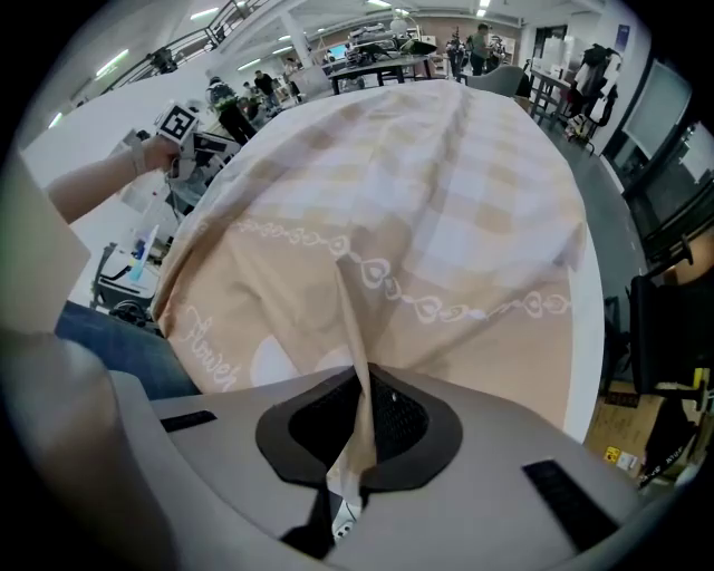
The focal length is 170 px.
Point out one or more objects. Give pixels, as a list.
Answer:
- hem (360, 419)

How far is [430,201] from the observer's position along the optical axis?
137mm

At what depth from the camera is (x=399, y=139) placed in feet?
0.59

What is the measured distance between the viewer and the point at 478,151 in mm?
150

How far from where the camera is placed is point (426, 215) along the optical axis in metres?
0.14

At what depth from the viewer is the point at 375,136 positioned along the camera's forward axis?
198 millimetres
